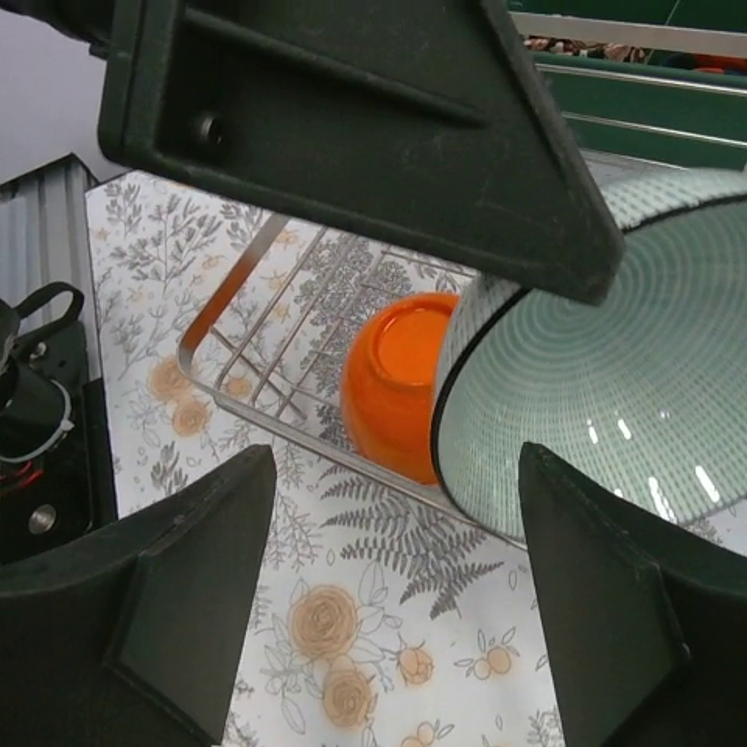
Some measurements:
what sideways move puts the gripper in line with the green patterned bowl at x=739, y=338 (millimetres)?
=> 93 mm right
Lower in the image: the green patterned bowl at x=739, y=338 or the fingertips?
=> the fingertips
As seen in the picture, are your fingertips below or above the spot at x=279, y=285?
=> below
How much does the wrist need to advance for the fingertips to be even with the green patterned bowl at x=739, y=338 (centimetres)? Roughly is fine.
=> ~3 cm
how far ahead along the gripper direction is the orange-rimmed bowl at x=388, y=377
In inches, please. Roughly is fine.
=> ~5 in
